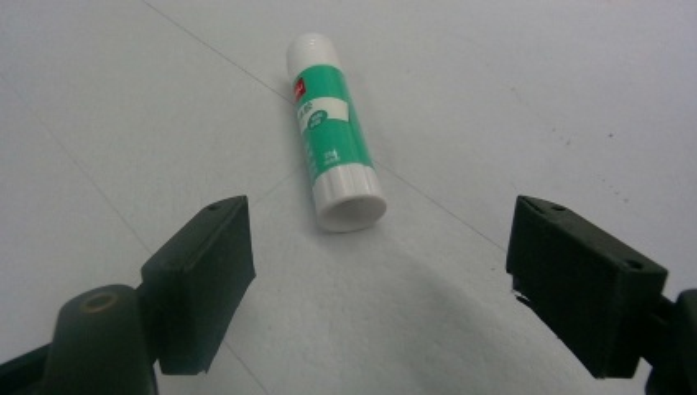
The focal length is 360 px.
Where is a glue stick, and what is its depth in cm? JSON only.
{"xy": [347, 193], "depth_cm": 12.4}
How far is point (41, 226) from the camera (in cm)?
14.5
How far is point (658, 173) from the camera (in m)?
0.158
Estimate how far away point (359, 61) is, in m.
0.201
